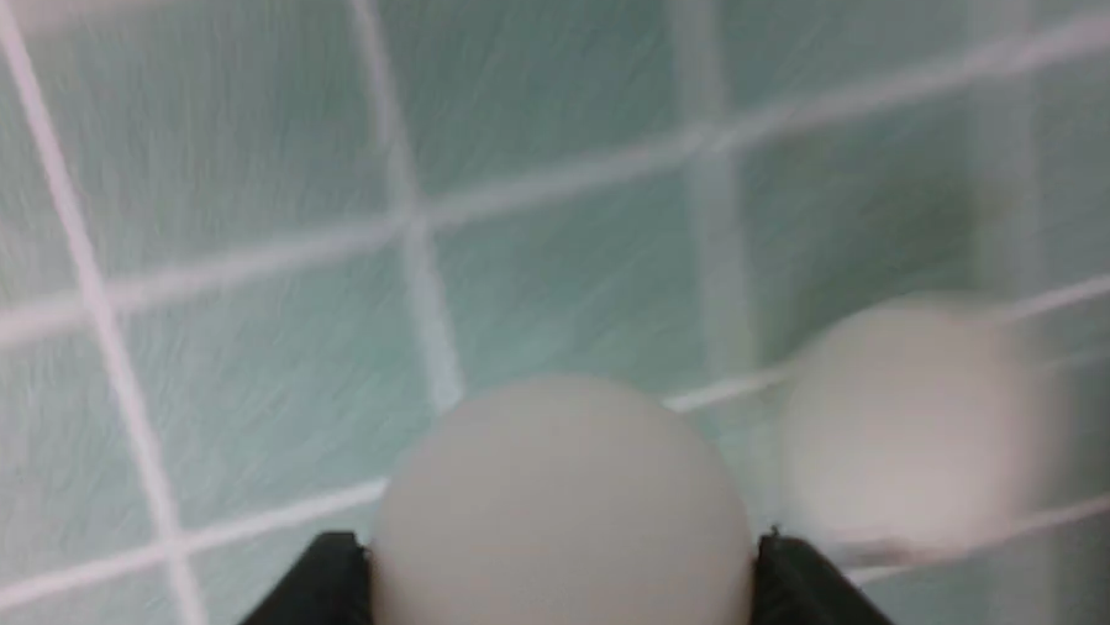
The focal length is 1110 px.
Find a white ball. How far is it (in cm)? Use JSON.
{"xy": [564, 541], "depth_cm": 10.5}
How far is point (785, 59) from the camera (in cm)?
15.4
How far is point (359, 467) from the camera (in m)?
0.164
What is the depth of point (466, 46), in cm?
14.7
